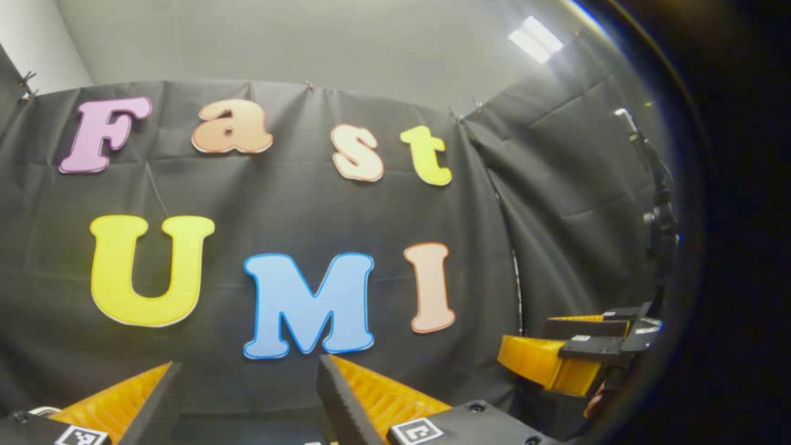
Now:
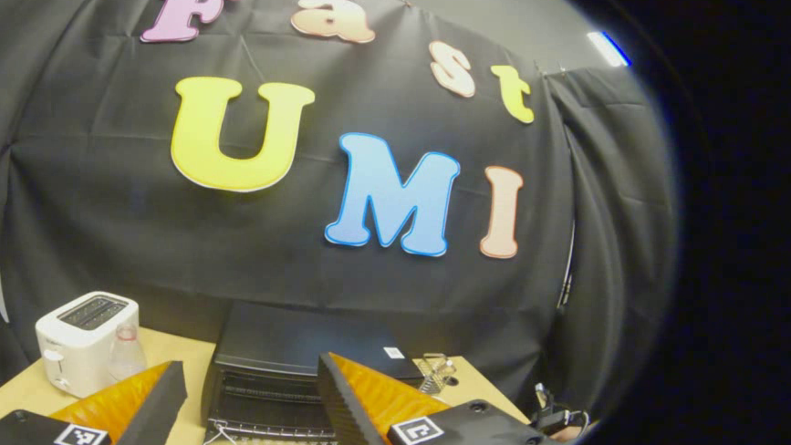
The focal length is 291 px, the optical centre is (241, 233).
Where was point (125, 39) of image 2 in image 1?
[46, 168]
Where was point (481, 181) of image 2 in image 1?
[400, 265]
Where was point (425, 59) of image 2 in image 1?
[327, 152]
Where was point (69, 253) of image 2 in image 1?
[21, 374]
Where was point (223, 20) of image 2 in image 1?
[131, 144]
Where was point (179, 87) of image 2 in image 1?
[93, 227]
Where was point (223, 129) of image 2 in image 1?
[134, 269]
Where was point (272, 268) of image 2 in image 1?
[199, 388]
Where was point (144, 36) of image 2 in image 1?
[62, 165]
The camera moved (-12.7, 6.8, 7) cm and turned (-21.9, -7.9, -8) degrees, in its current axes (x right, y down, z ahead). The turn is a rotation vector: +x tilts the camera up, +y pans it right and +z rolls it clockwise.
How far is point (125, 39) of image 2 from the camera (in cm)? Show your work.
Same point in image 1: (46, 168)
Lens distortion: too large to triangulate
Estimated depth ≈ 66.5 cm
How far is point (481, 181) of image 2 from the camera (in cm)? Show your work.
Same point in image 1: (400, 265)
Lens distortion: too large to triangulate
Estimated depth ≈ 63.6 cm
